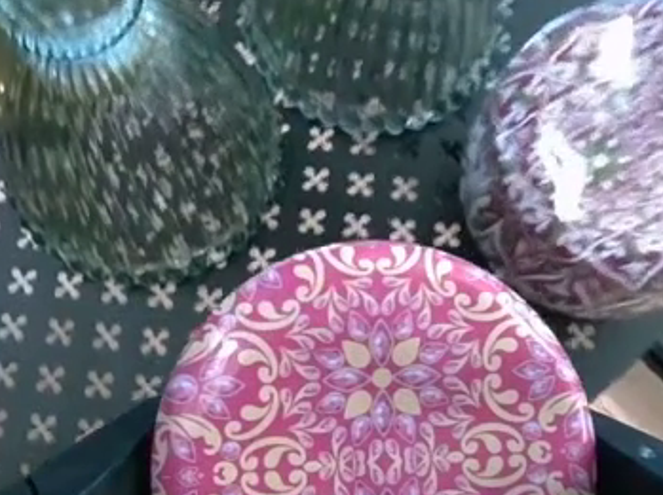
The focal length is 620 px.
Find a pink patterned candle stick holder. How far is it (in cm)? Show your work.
Position in the image: (377, 446)
Opposite edges: (152, 448), (593, 448)
Apparent span = 593 - 152 = 441 px
Physical span ≈ 6.0 cm
Distance from the camera = focal length × physical span / apparent span = 620 × 6.0 / 441 = 8.4 cm
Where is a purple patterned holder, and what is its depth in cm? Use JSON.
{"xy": [633, 154], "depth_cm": 11.5}
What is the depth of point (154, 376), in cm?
14.1
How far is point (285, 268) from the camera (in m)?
0.08
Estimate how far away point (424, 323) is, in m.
0.08
